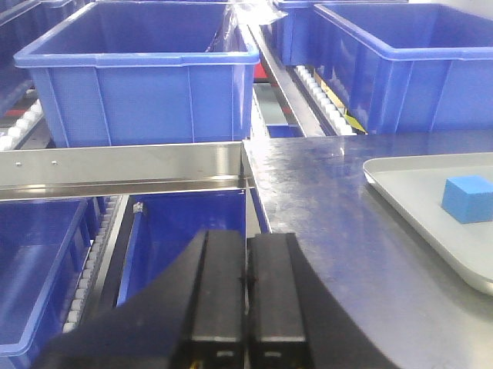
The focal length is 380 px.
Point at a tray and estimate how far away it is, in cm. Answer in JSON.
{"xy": [408, 192], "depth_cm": 44.0}
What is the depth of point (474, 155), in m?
0.50
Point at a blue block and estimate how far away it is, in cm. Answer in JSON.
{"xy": [467, 198], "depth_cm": 36.6}
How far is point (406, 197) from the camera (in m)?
0.43
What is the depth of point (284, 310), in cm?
8.1
